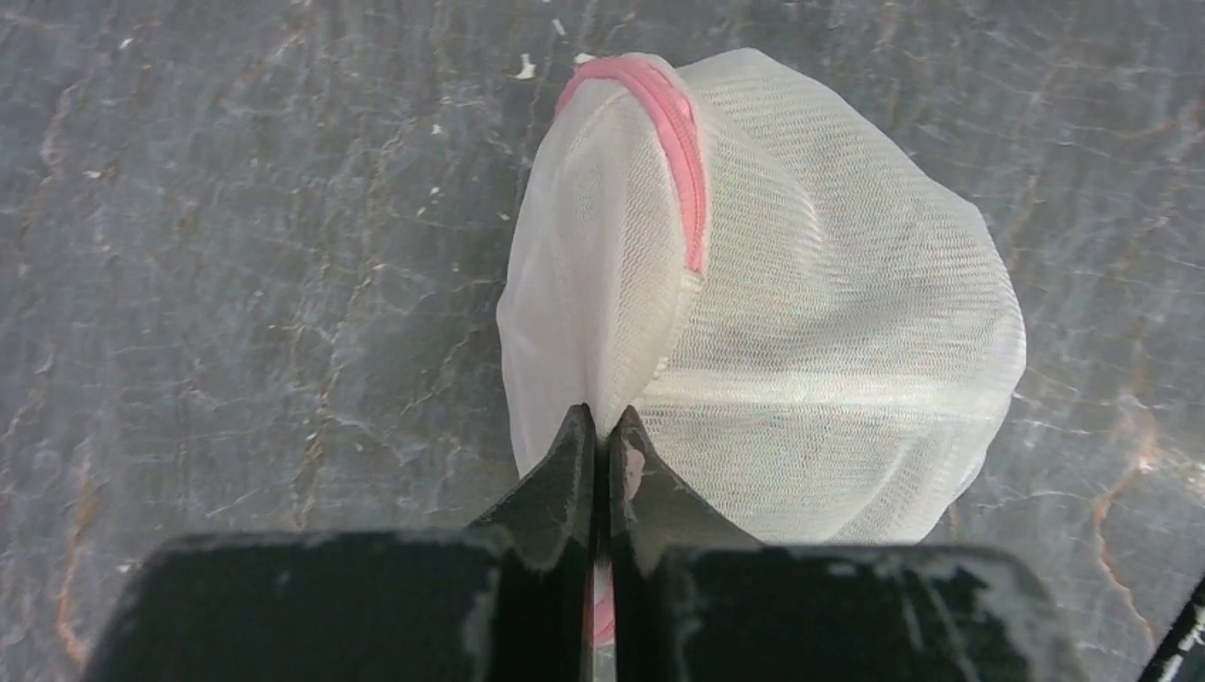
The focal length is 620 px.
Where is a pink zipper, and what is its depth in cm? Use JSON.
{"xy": [650, 85], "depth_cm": 13.6}
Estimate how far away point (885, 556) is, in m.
0.033
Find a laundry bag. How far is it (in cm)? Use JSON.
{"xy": [759, 291], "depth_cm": 15.6}
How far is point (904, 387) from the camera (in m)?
0.165
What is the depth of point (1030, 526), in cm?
25.4
